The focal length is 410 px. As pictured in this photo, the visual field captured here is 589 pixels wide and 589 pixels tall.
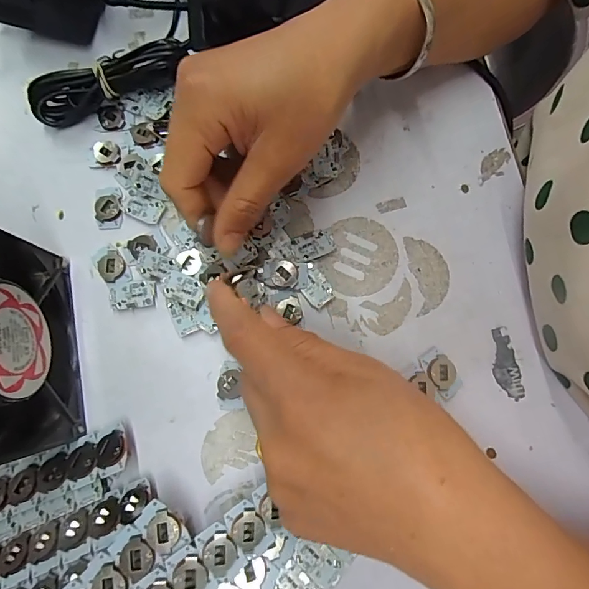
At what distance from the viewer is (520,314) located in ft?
0.87

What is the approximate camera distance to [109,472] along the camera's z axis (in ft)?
0.77

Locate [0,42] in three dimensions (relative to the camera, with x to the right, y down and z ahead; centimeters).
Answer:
(-22.6, -19.4, 31.3)

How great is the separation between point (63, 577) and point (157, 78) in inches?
12.27

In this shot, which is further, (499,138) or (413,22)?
(499,138)

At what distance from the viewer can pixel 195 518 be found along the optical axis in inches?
9.77

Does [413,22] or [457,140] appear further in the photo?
[457,140]

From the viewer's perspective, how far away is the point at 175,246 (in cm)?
27.8

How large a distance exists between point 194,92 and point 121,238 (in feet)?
0.46

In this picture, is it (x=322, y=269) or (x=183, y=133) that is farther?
(x=322, y=269)

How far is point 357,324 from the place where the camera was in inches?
10.56

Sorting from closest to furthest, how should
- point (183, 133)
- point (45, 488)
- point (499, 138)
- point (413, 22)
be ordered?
point (183, 133) → point (413, 22) → point (45, 488) → point (499, 138)

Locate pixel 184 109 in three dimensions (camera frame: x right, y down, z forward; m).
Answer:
(-0.050, -0.084, 0.184)

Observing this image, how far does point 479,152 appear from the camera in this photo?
287mm

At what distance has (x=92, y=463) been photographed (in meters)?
0.24

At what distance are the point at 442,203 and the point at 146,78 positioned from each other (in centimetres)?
22.2

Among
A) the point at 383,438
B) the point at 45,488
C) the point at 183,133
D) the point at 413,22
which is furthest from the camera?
the point at 45,488

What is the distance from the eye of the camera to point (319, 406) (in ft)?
0.51

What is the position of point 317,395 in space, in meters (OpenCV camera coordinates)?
(0.009, 0.039, 0.157)

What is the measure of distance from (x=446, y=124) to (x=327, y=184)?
9.7 centimetres

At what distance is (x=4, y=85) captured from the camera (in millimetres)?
308

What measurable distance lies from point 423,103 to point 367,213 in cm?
9.4

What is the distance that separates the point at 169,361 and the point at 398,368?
150 millimetres
